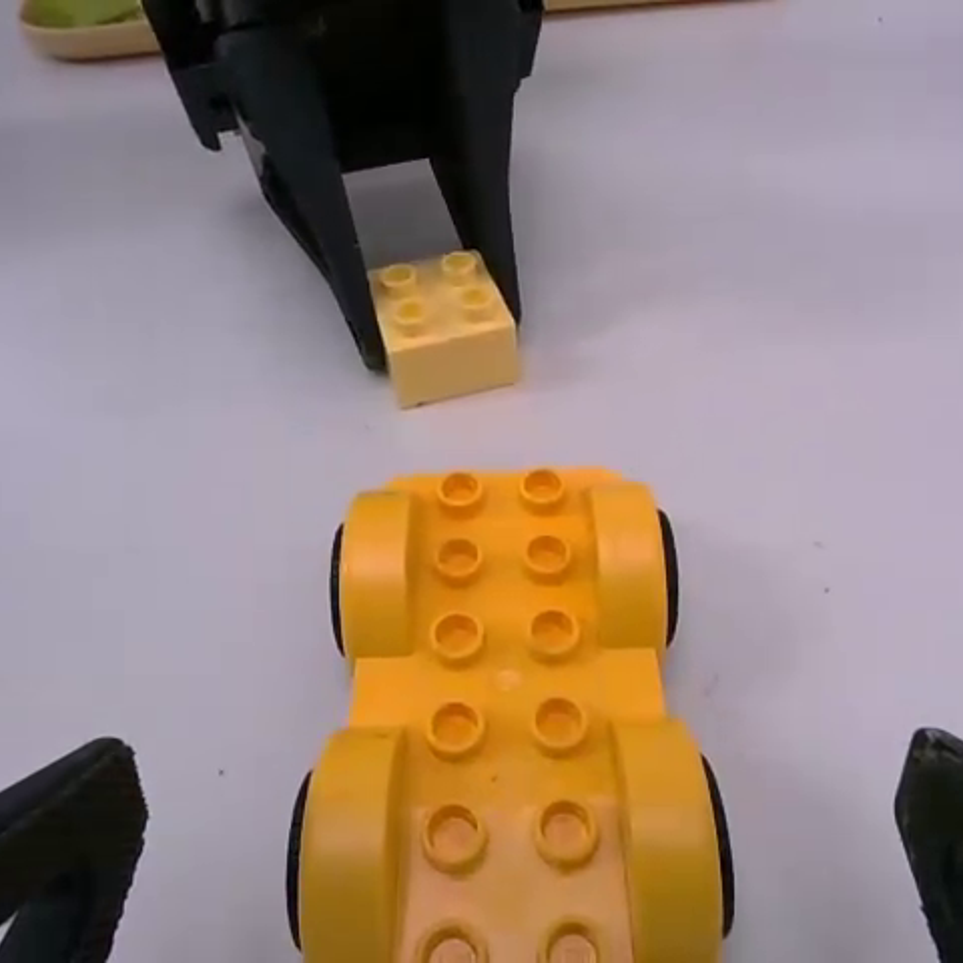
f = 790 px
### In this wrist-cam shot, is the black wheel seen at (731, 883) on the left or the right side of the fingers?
right

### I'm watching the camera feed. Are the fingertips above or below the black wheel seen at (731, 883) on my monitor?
above

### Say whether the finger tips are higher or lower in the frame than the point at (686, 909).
higher

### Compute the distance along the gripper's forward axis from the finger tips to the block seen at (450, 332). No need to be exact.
5 in

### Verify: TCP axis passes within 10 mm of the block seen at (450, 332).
no

